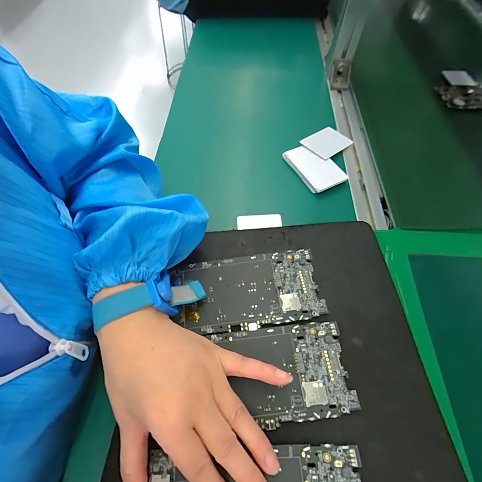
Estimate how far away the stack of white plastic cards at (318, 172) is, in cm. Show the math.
Endpoints: (298, 146), (332, 187)
Physical span ~ 8.1 cm
Span in the image = sqrt((332 - 298)**2 + (187 - 146)**2) = 53 px
Focal length ~ 280 px
Distance = focal length * physical span / span in the image = 280 * 8.1 / 53 = 42.8 cm
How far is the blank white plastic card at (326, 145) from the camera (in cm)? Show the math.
Endpoints: (299, 142), (352, 142)
Physical span ~ 8.8 cm
Span in the image = 352 - 299 = 53 px
Distance = focal length * physical span / span in the image = 280 * 8.8 / 53 = 46.5 cm
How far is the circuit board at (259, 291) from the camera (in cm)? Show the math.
Endpoints: (174, 319), (323, 299)
Physical span ~ 14.7 cm
Span in the image = sqrt((323 - 174)**2 + (319 - 299)**2) = 150 px
Distance = focal length * physical span / span in the image = 280 * 14.7 / 150 = 27.4 cm
